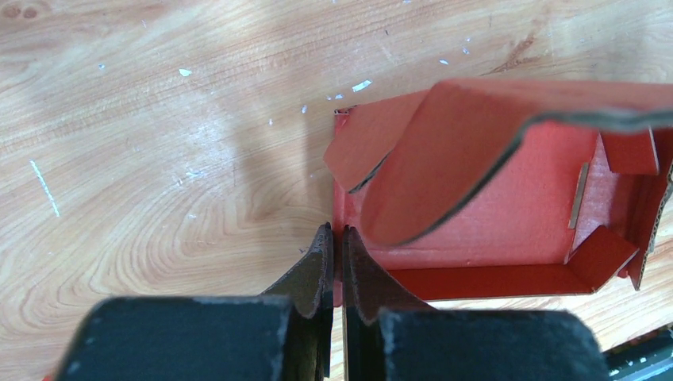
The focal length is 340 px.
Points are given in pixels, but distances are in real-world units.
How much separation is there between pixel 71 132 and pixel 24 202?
0.113 feet

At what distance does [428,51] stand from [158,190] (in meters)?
0.128

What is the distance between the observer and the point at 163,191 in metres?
0.142

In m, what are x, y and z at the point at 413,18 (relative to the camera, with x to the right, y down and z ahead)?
(0.029, -0.073, 0.142)

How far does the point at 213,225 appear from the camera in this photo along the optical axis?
150 mm

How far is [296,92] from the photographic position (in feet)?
0.463

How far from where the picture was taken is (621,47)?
0.165 meters

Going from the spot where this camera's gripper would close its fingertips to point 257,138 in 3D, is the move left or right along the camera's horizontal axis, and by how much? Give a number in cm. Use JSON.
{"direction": "left", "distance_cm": 3.4}

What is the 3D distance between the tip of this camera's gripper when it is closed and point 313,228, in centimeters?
1.6

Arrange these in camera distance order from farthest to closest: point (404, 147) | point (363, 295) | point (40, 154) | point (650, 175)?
point (650, 175) → point (40, 154) → point (404, 147) → point (363, 295)

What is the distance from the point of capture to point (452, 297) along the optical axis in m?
0.158

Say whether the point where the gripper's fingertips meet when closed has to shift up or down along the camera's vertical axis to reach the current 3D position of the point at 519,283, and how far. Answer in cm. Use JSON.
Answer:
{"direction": "down", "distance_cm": 2.6}

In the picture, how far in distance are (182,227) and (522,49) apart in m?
0.171

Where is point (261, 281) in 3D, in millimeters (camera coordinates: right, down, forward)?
(-39, 42, 163)

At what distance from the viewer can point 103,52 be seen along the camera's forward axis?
0.406ft

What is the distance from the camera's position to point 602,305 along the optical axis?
0.214m

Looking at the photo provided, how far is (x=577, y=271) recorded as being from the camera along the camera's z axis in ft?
0.559

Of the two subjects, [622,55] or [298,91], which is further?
[622,55]

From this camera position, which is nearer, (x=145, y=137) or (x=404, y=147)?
(x=404, y=147)

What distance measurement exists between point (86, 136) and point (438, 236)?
0.507 feet

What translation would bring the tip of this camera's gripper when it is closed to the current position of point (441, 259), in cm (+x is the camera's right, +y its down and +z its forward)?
(5.0, 1.5, 2.0)

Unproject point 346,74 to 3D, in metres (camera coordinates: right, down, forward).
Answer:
(0.002, -0.050, 0.143)

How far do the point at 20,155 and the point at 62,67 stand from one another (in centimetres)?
3.7

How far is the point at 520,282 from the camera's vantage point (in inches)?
6.53

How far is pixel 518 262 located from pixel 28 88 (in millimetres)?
222

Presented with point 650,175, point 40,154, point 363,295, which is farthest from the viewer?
point 650,175

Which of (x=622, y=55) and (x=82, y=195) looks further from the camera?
(x=622, y=55)
